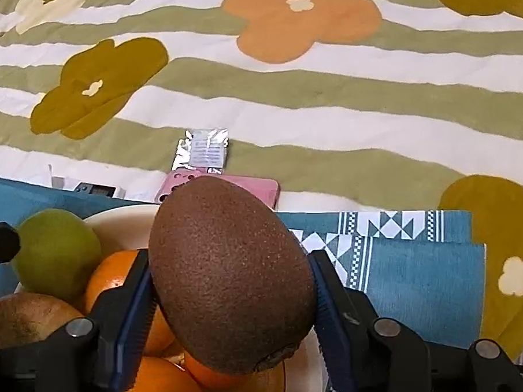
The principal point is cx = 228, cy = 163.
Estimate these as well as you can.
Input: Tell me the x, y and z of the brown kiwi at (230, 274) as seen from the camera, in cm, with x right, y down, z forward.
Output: (0.0, 2.8, 9.1)
